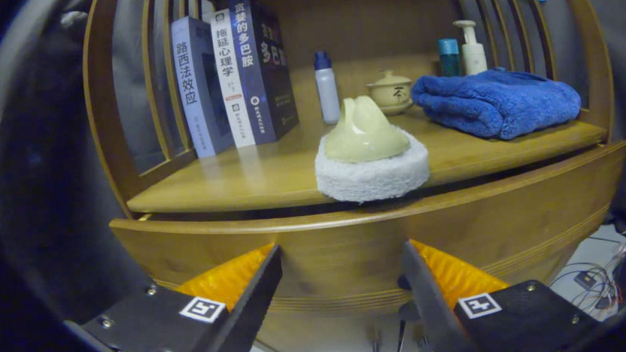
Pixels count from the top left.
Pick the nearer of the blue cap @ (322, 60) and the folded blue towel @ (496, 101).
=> the folded blue towel
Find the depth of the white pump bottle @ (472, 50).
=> roughly 0.324 metres
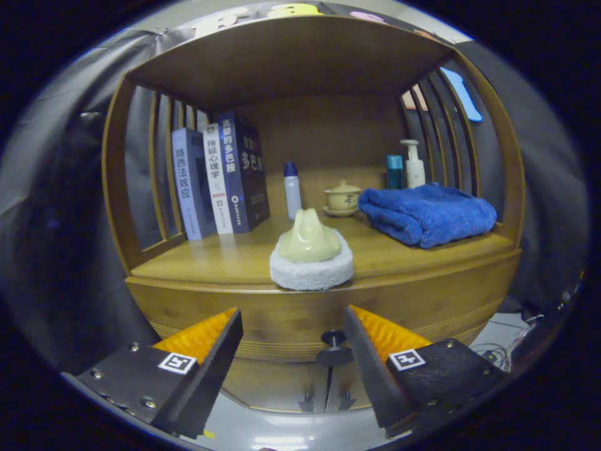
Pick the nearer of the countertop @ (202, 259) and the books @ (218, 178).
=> the countertop
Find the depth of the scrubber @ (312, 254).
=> roughly 0.162 metres
